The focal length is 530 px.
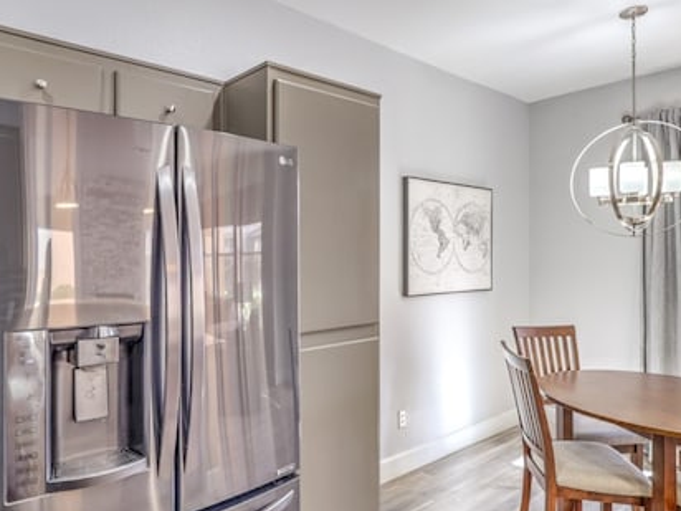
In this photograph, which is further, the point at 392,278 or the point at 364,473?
the point at 392,278

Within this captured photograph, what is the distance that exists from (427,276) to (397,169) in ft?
2.46

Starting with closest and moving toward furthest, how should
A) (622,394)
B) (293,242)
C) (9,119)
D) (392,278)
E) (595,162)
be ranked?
(9,119)
(293,242)
(622,394)
(392,278)
(595,162)

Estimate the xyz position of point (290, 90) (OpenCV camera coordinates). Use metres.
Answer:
(-0.20, -0.63, 1.99)

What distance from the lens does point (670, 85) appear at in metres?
3.94

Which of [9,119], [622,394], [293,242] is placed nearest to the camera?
[9,119]

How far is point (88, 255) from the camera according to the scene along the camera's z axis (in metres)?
1.29

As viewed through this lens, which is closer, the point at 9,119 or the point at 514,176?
the point at 9,119

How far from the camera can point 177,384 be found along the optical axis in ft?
4.78

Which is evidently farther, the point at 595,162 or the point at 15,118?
the point at 595,162

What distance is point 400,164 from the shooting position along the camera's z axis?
3.50 meters

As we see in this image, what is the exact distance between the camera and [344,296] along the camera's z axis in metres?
2.18

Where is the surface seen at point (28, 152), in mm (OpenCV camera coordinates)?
(-751, -247, 1202)

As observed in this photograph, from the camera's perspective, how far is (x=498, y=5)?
113 inches

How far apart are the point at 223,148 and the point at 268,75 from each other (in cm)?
50

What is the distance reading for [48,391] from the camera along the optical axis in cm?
123

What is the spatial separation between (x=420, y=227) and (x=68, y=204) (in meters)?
2.61

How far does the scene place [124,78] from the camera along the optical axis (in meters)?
1.82

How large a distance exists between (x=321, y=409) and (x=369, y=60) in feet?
7.13

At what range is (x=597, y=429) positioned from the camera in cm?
298

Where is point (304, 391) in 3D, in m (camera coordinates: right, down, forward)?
(-0.14, 0.52, 2.02)

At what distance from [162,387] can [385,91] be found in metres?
2.53

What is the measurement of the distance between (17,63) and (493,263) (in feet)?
11.6
